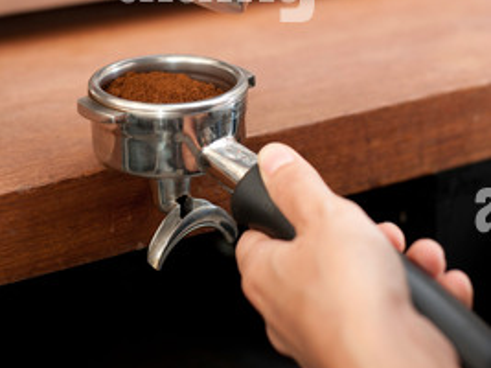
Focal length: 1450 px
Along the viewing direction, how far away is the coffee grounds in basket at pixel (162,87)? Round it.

Approximately 0.67 metres.

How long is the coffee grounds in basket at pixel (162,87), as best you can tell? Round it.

About 0.05 metres.

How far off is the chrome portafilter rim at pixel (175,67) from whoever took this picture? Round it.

It's 0.70 metres away.

